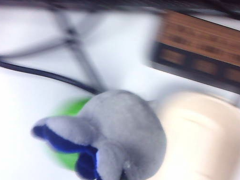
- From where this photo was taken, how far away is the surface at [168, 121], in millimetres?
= 282
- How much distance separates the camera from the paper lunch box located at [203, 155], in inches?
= 11
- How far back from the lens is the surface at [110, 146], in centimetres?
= 10
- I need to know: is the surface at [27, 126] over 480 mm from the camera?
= no
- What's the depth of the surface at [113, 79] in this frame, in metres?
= 0.28
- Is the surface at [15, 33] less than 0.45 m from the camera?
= yes
